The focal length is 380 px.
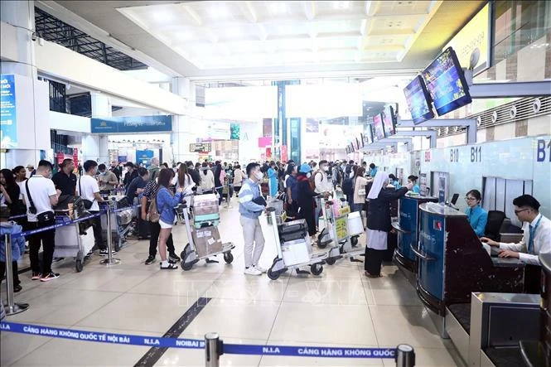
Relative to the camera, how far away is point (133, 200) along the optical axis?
880cm

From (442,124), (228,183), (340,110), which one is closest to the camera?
(442,124)

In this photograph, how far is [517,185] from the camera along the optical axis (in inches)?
205

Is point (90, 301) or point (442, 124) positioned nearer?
point (90, 301)

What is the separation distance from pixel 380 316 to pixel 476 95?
386 cm

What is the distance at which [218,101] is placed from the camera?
75.7ft

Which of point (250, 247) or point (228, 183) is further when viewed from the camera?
point (228, 183)

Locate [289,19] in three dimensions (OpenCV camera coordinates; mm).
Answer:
(424, -4944, 11422)

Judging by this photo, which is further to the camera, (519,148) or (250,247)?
(250,247)

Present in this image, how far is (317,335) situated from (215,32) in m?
11.5

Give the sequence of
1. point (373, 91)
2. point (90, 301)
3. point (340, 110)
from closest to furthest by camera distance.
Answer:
1. point (90, 301)
2. point (340, 110)
3. point (373, 91)

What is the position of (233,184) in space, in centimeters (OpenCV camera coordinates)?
(-190, 4, 1702)

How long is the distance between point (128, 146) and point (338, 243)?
2440 cm

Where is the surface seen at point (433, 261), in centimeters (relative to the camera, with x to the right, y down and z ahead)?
(156, 77, 375)

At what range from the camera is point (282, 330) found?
377cm

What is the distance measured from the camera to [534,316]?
272 cm

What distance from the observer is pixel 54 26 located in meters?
19.8

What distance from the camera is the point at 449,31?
11695 millimetres

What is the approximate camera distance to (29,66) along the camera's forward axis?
8.02 metres

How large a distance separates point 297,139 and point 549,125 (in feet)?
84.7

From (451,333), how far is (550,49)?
5521mm

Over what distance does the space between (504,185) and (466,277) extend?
9.16 feet

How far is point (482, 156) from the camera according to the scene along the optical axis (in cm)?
621
